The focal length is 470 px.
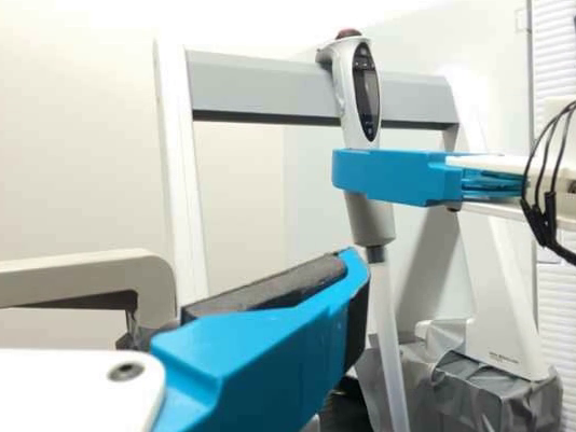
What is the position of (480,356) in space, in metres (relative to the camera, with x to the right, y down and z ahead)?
(0.171, 0.125, 0.423)

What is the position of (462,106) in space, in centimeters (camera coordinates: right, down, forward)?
(16.6, -10.5, 44.3)

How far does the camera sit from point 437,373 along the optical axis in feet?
1.355

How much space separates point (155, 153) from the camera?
91.9cm

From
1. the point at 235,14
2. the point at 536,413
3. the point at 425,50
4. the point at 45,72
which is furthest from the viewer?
the point at 235,14

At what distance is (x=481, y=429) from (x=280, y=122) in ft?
0.948

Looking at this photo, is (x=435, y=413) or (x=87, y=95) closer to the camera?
(x=435, y=413)

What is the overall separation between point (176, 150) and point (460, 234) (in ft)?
1.001

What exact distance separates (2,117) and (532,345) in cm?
85.5

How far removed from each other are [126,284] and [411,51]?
0.399 meters

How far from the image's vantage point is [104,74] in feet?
2.890

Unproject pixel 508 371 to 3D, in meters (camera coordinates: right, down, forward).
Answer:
(0.185, 0.130, 0.399)

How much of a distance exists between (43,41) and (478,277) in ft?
2.686

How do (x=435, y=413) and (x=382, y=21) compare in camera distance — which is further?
(x=382, y=21)

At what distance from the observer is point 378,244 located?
1.096ft

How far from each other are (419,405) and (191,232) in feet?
0.887

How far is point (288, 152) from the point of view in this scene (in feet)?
2.161

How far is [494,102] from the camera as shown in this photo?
0.448 metres

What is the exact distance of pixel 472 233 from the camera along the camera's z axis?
429 millimetres

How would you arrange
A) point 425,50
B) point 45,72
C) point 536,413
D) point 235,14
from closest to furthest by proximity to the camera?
point 536,413 → point 425,50 → point 45,72 → point 235,14

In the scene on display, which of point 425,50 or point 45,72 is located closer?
point 425,50

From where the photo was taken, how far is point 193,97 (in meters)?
0.339

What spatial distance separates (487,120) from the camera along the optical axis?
0.452 m
